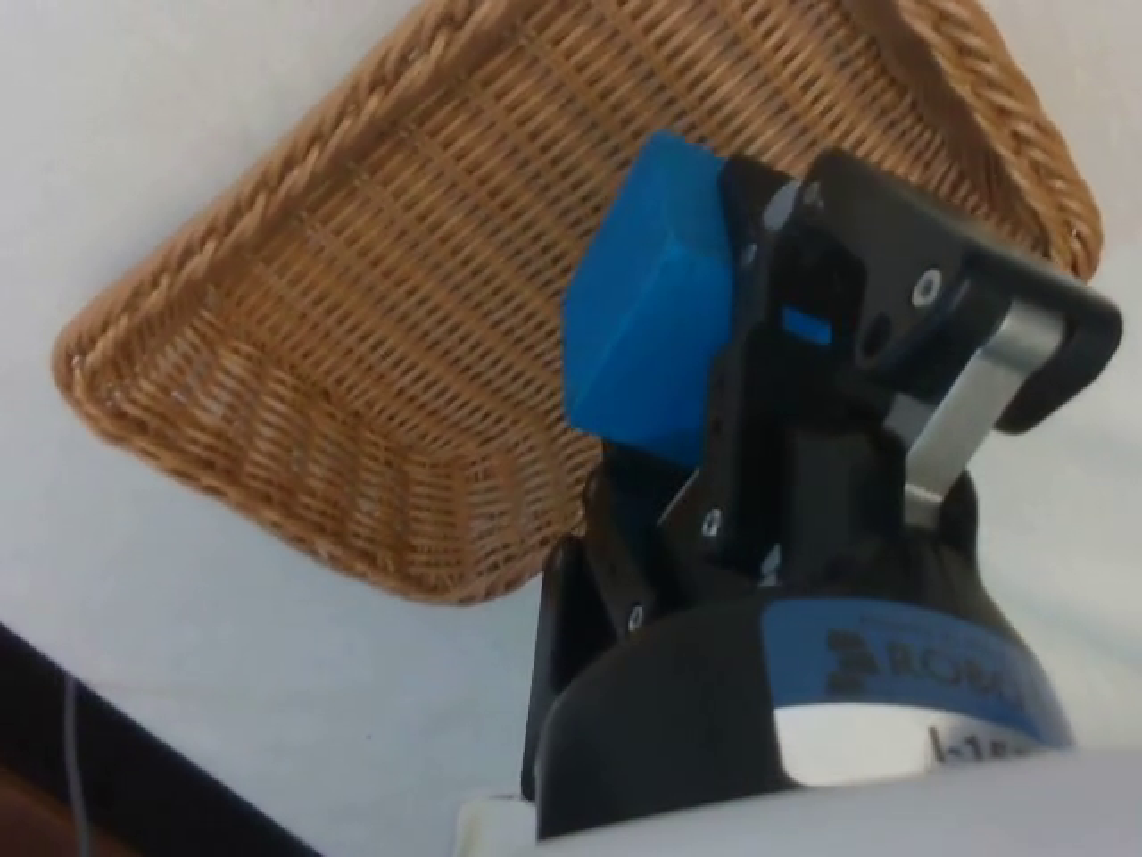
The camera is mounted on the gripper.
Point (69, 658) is 0 mm above the work surface.
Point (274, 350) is 17 mm above the work surface.
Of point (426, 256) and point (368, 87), point (426, 256) is lower.
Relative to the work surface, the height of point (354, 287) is 17 mm.
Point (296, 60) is 0 mm above the work surface.
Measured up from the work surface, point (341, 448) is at 28 mm.
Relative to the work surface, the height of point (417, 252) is 17 mm.
